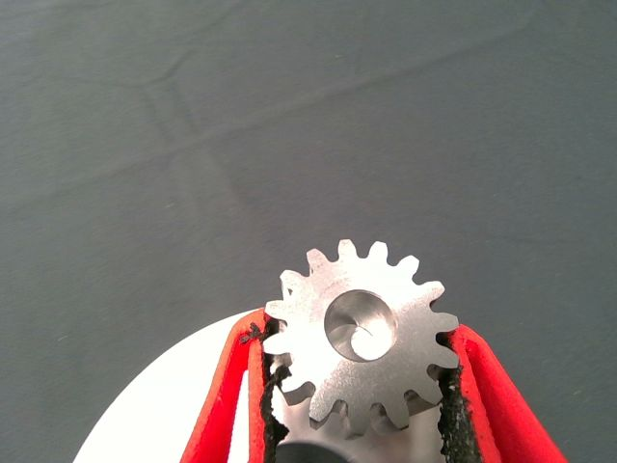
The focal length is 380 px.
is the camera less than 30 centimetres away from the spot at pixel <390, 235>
yep
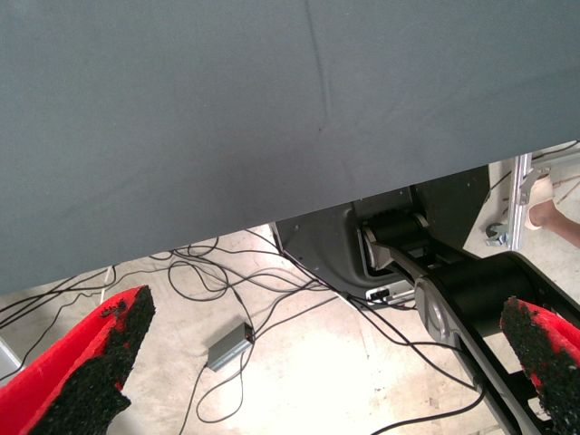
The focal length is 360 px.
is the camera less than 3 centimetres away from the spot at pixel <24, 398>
nope
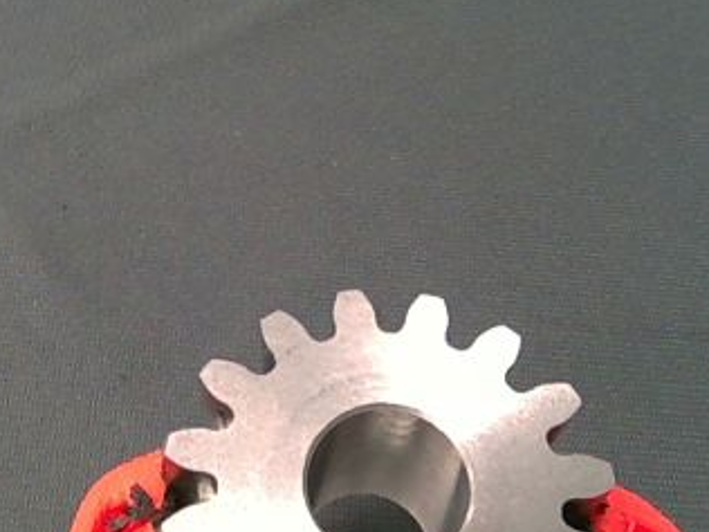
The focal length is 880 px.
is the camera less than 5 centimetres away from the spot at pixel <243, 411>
nope
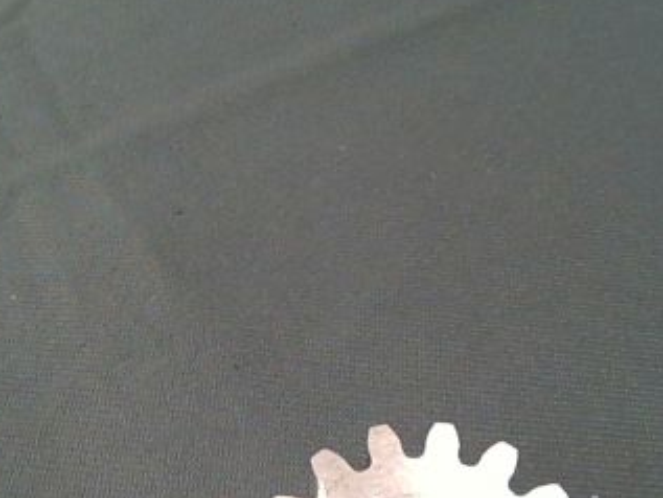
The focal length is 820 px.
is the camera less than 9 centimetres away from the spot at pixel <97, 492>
nope
